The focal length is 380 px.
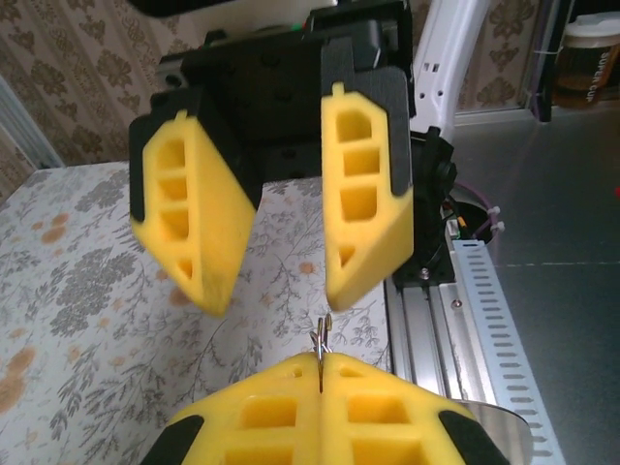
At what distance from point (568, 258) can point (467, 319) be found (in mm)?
154

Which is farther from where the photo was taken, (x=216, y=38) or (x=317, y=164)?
(x=317, y=164)

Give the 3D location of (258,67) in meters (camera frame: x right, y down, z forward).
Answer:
(-0.019, -0.058, 0.131)

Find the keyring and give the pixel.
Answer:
[322,334]

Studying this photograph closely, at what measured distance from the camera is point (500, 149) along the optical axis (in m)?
0.615

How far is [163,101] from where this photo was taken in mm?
136

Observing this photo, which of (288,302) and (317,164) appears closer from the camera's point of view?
(317,164)

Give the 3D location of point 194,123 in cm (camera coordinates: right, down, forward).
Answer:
(-3.9, -3.6, 12.3)

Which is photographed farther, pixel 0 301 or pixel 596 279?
pixel 0 301

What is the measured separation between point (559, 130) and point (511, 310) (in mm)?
392

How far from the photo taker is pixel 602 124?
0.623 m

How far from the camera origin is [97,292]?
515 mm

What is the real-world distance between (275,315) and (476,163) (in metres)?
0.399

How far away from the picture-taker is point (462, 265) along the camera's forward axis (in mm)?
458

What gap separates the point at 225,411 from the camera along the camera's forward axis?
6.6 cm

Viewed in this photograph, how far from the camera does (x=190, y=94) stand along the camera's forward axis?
0.131 metres

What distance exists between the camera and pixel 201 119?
0.127m

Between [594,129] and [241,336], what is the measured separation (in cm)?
64.4
